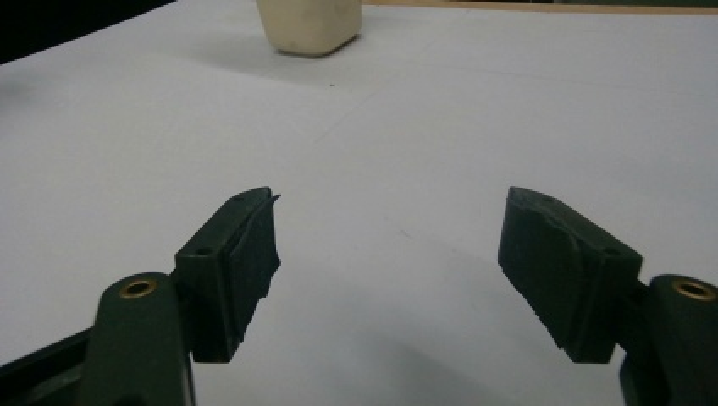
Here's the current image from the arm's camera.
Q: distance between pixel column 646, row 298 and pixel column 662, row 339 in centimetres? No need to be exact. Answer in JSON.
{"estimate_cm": 1}
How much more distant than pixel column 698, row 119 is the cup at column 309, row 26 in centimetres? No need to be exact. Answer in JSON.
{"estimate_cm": 12}
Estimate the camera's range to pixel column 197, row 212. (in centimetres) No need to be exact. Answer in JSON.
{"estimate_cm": 20}
